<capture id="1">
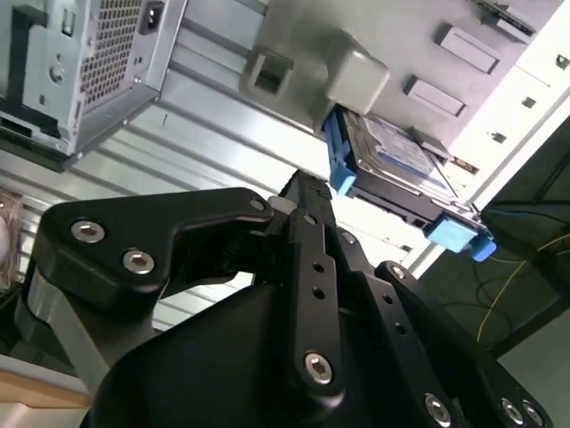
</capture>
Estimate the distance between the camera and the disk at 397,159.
25.5 centimetres

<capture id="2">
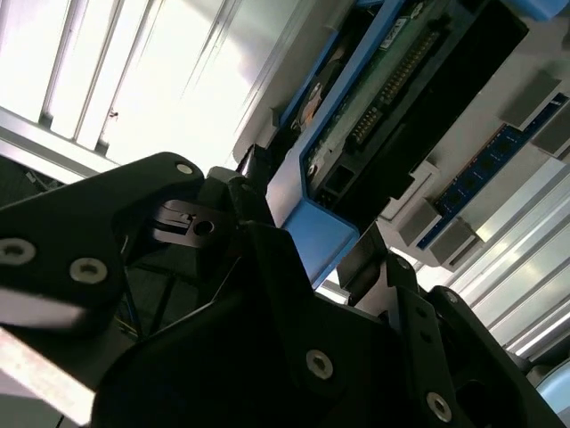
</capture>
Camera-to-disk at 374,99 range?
9.8 centimetres

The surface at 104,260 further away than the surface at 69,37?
no

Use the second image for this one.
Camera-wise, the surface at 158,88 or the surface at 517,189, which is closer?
the surface at 158,88

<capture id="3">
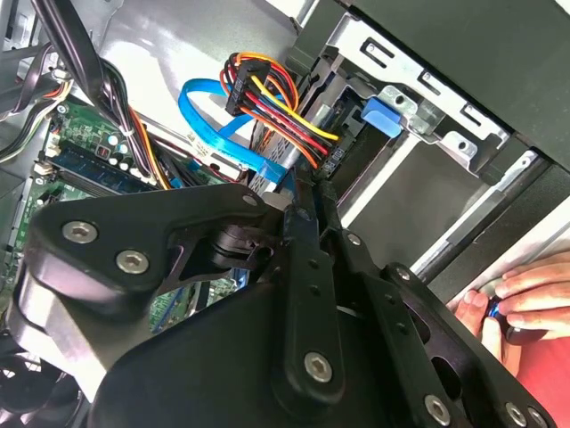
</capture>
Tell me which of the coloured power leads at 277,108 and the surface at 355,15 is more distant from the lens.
the coloured power leads at 277,108

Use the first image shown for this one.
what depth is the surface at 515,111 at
34.2 centimetres

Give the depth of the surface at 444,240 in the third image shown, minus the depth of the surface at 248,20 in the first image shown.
-14.4 centimetres

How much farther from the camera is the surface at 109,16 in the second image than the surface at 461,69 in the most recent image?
9.7 centimetres

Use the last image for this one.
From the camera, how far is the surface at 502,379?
9.1 centimetres

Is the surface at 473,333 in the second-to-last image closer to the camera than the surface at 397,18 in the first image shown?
yes

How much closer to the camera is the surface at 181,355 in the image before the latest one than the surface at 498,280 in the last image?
33.9 centimetres

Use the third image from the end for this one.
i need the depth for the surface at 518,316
162.7 centimetres

